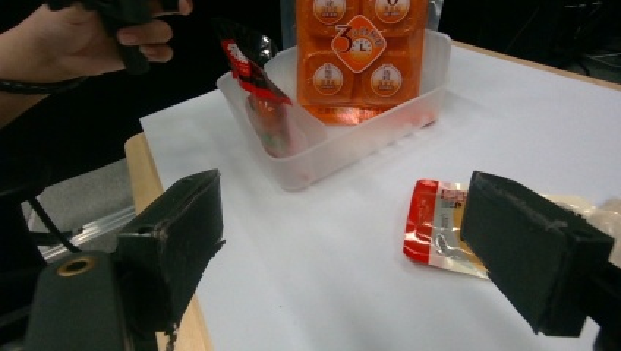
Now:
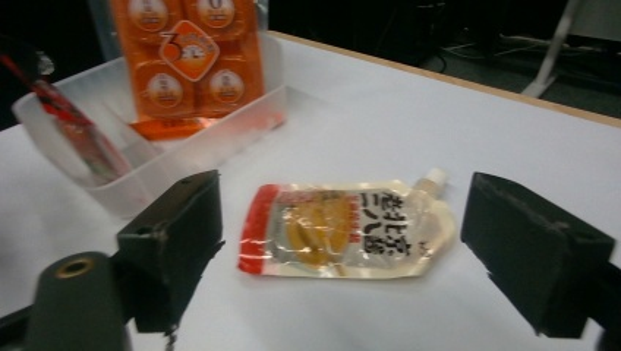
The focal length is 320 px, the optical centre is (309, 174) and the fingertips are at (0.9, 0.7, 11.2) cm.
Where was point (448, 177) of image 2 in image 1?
out of view
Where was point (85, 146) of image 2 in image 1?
[272, 122]
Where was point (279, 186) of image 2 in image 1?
[439, 183]
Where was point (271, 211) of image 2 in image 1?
[436, 205]
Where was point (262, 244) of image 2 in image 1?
[428, 236]
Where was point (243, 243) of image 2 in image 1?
[409, 232]
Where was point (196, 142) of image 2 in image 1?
[360, 131]
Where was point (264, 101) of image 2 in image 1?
[423, 99]
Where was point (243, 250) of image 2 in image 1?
[408, 239]
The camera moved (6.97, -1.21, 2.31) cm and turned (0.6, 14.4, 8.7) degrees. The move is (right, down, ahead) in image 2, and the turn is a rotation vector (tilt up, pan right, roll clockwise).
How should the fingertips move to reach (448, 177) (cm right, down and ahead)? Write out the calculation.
Same point in image 1: out of view, so can't triangulate
Depth by eye ≈ 28.9 cm
Right of the camera ≈ 12.7 cm
Down from the camera ≈ 0.2 cm
Offset = (right, down, depth) - fingertips = (12.7, 0.2, 28.9) - (0.9, 0.7, 11.2) = (11.8, -0.5, 17.7) cm
Between the fingers? no
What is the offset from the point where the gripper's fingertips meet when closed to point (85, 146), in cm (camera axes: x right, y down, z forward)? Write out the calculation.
Same point in image 1: (272, 122)
Lens distortion: small
Corrected for the turn = (272, 122) rotated by (-0.6, -14.4, -8.7) degrees = (179, 135)
Shift in x = 179 - 85 = 94 px
Pixels from centre = 179 - 309 = -130 px
Depth = (focal length · move right - pixels from centre · move ahead) / shift = (320 · 6.97 - (-130) · 2.31) / 94 = (2230.4 - (-300.3)) / 94 = 2530.7 / 94 = 26.9 cm
Right of the camera ≈ -19.1 cm
Down from the camera ≈ -2.4 cm
Offset = (right, down, depth) - fingertips = (-19.1, -2.4, 26.9) - (0.9, 0.7, 11.2) = (-20.0, -3.1, 15.7) cm
Between the fingers? no
